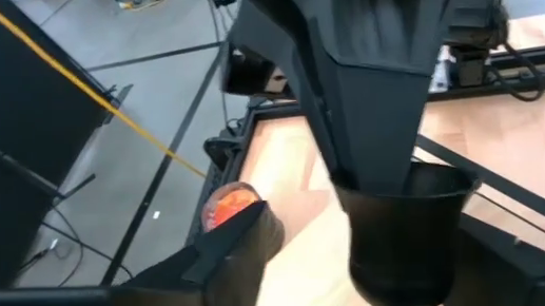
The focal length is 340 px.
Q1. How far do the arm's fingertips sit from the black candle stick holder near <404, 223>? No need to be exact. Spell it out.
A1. Forty-three millimetres

